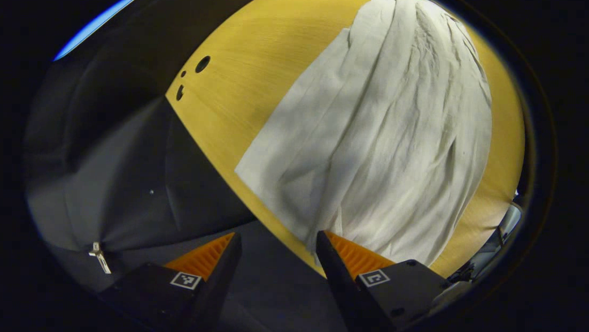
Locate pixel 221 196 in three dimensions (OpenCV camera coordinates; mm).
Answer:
(-225, 110, 487)

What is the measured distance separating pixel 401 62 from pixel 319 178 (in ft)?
0.55

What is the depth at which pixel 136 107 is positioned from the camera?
303 millimetres

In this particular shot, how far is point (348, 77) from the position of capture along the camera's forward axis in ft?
0.50

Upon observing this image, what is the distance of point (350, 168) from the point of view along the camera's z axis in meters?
0.14

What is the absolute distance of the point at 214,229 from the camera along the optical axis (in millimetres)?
411

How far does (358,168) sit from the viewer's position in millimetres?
140

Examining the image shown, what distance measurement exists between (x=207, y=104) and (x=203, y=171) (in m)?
0.29

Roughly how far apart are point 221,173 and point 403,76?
260 millimetres

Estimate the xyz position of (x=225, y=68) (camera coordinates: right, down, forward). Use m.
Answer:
(-0.120, -0.201, 0.244)

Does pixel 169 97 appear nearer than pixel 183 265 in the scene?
No

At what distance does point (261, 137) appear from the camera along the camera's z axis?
193 millimetres

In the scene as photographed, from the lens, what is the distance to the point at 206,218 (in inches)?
16.43

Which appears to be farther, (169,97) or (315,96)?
(169,97)

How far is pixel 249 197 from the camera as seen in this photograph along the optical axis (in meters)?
0.20

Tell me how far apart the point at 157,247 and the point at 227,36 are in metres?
0.60

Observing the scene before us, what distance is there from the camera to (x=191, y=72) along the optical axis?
0.30 metres

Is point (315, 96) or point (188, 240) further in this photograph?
point (188, 240)

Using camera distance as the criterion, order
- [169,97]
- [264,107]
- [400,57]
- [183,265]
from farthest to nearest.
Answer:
[169,97] → [264,107] → [400,57] → [183,265]

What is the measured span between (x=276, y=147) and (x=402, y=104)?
0.14 metres

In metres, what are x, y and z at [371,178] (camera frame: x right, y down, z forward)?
(0.066, 0.012, 0.137)

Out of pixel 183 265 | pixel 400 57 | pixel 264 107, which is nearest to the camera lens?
pixel 183 265

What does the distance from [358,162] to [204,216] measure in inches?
17.56
